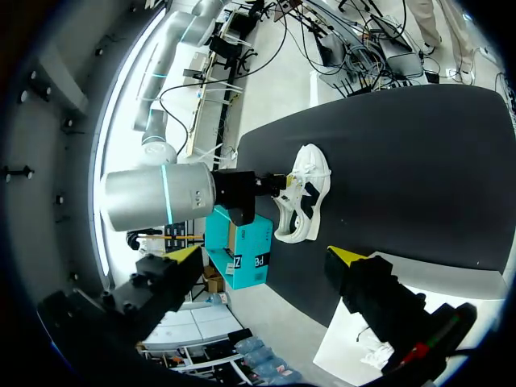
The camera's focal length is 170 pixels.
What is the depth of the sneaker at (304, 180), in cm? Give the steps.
Actual size ≈ 27.9 cm
Opposite edges: (289, 243), (314, 145)
Size in the image = √((314 − 289)² + (243 − 145)²) = 101 px
Depth = focal length × actual size / size in the image = 170 × 27.9 / 101 = 47.0 cm
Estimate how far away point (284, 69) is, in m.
1.86
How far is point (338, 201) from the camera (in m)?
0.42
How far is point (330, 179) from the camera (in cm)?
44.7
